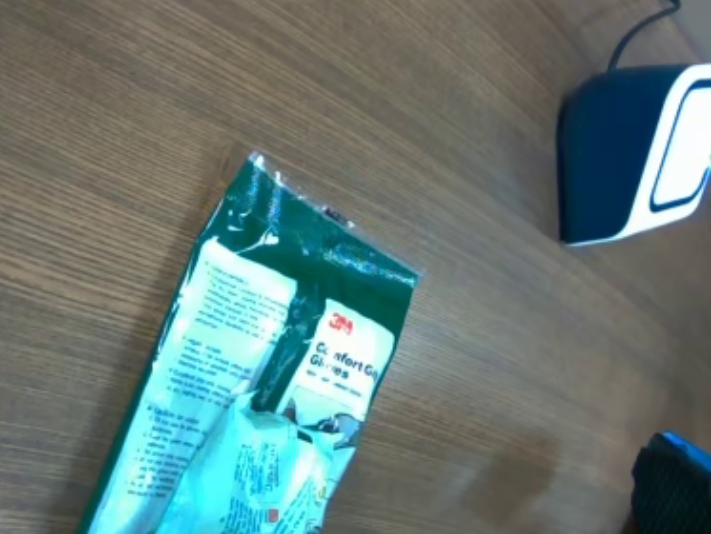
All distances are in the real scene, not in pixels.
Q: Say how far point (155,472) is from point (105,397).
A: The distance is about 3.9 cm.
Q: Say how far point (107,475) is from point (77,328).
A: The distance is about 6.3 cm.
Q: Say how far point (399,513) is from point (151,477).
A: The distance is about 17.3 cm.
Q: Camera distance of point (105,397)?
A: Maybe 26.3 cm.
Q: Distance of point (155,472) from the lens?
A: 26.6 cm from the camera.
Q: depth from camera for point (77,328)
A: I'd say 25.3 cm.
